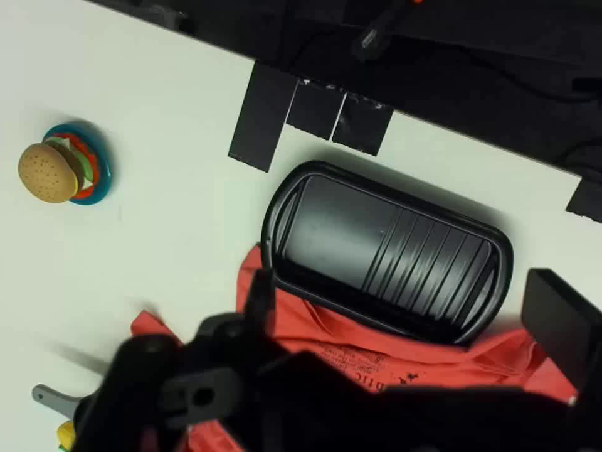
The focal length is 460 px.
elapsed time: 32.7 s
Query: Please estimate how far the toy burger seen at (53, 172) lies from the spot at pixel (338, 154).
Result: Just about 12.6 inches.
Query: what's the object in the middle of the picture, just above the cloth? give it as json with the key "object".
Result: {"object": "black ridged tray"}
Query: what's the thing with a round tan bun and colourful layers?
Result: it's a toy burger.
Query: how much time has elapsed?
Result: 32.7 s
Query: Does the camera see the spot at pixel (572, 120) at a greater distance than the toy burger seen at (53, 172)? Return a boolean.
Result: True
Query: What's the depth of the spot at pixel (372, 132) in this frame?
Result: Looks like 19.1 inches.
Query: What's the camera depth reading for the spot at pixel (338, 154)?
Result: The spot at pixel (338, 154) sits about 19.7 inches away.
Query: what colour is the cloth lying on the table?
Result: red
